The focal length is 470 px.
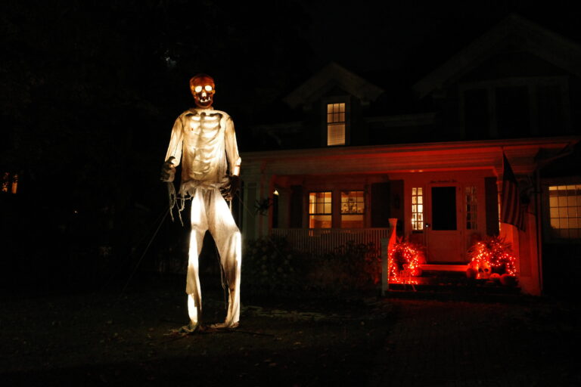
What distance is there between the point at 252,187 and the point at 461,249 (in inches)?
246

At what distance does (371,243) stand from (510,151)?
3.97 metres

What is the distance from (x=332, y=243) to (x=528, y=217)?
4734 millimetres

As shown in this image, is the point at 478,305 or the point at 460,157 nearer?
the point at 478,305

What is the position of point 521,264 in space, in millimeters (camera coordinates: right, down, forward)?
(5298, 1621, 10875)

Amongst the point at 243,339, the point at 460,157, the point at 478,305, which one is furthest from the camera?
the point at 460,157

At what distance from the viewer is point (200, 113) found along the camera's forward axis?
23.1 feet

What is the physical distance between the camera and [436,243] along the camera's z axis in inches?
544

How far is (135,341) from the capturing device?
666 cm

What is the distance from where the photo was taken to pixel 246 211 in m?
13.9

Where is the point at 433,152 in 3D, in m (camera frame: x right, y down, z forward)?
(3.59, -1.04, 11.95)

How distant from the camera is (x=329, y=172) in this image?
1296 centimetres

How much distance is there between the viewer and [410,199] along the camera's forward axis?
1427 cm

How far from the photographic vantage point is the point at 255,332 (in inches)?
281

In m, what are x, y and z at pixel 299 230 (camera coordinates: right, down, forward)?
(0.24, 1.02, 12.90)

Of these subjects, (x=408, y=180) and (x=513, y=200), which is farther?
(x=408, y=180)

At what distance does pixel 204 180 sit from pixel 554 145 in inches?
326

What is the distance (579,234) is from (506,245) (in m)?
1.90

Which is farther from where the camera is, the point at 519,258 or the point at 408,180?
the point at 408,180

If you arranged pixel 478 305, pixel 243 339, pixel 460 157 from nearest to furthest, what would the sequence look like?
1. pixel 243 339
2. pixel 478 305
3. pixel 460 157

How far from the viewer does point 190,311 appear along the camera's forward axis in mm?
6906

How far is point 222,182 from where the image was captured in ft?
23.1

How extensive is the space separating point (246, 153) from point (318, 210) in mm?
3672
